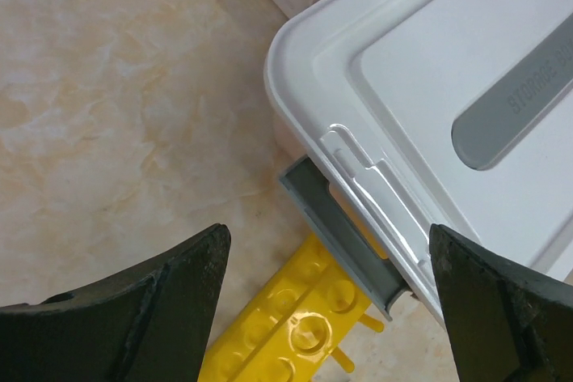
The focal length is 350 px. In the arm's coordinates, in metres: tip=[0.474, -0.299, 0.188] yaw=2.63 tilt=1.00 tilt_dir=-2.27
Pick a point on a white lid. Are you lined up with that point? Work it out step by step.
White lid: pixel (386, 60)
Going straight down, the gripper lands at: (306, 231)
Gap right in the image ≈ 0.034 m
Gap up in the image ≈ 0.087 m
Image right, in the arm's axes = (cos(yaw), sin(yaw)) = (cos(2.63), sin(2.63)) = (-0.872, 0.490)
Image up, in the arm's axes = (-sin(yaw), cos(yaw)) = (-0.490, -0.872)
Move = gap right * image right + gap up * image up = 0.034 * (-0.872, 0.490) + 0.087 * (-0.490, -0.872) = (-0.072, -0.059) m
Target = tip + move = (0.474, -0.299) + (-0.072, -0.059) = (0.402, -0.358) m
Distance to move = sqrt((-0.072)^2 + (-0.059)^2) = 0.093 m
Lined up (within 0.02 m)? 0.093 >= 0.02, so no
